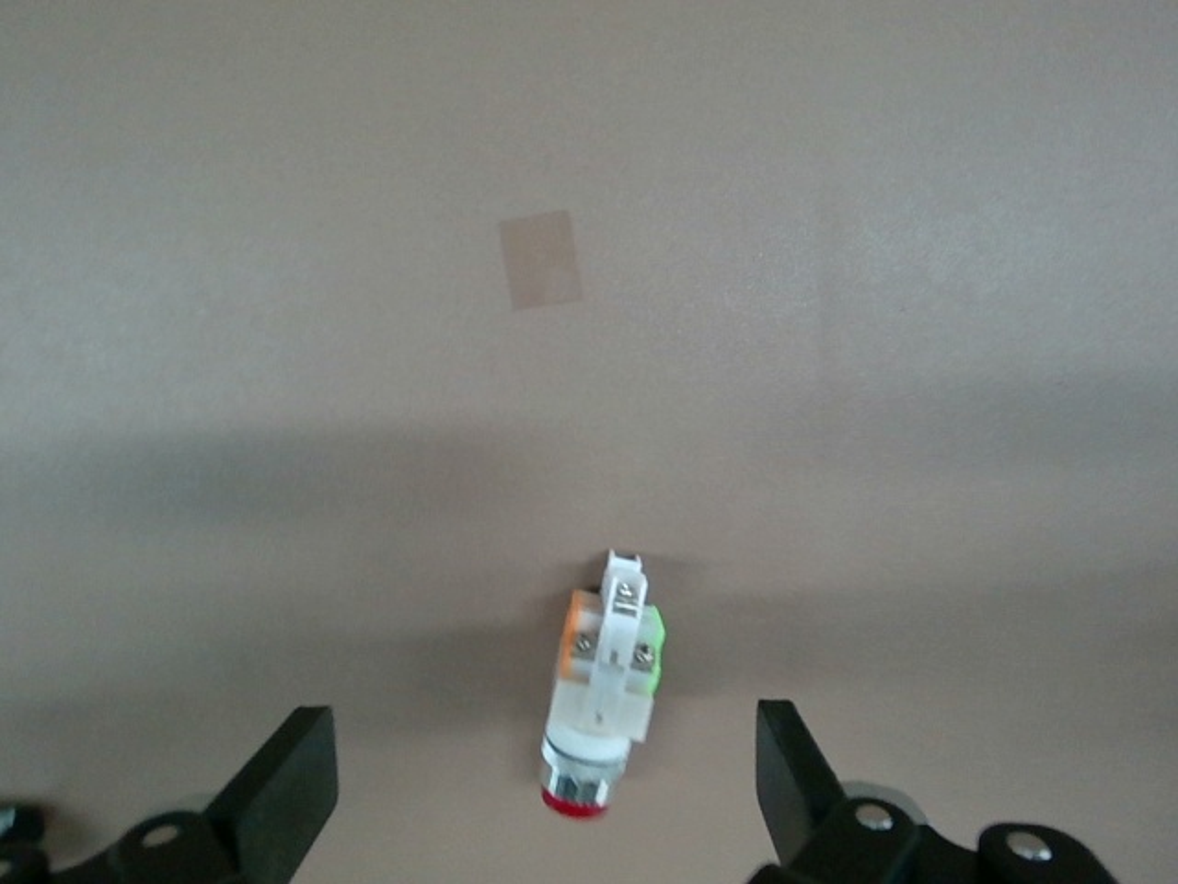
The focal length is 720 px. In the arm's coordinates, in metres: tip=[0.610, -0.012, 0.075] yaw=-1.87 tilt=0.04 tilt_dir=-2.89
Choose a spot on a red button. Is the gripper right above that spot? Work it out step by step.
Red button: pixel (606, 686)
Where the gripper would land: (560, 600)
Error right in the picture ≈ 0.015 m
Error up in the picture ≈ -0.017 m
Picture right, in the arm's axes = (cos(yaw), sin(yaw)) = (cos(-1.87), sin(-1.87)) = (-0.295, -0.956)
Picture up, in the arm's axes = (-sin(yaw), cos(yaw)) = (0.956, -0.295)
Move = error right × picture right + error up × picture up = 0.015 × (-0.295, -0.956) + (-0.017) × (0.956, -0.295) = (-0.021, -0.009) m
New position = tip + move = (0.610, -0.012) + (-0.021, -0.009) = (0.589, -0.021) m
Distance to move = √((-0.021)² + (-0.009)²) = 0.023 m
Lined up (within 0.02 m)? 0.023 ≥ 0.02, so no
